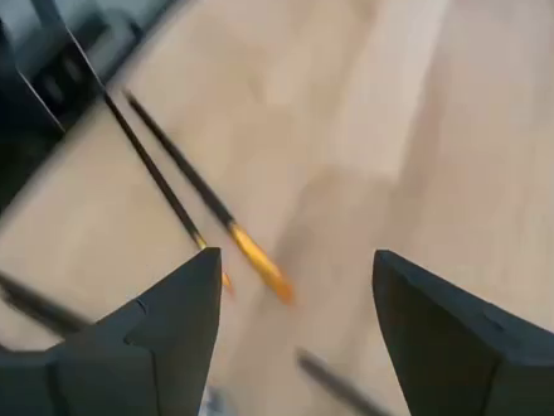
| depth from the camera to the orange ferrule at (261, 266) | 19.7 cm |
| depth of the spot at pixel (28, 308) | 19.4 cm |
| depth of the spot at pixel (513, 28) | 28.0 cm |
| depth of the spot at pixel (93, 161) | 24.3 cm |
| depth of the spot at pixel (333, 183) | 22.2 cm |
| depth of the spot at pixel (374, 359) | 17.2 cm |
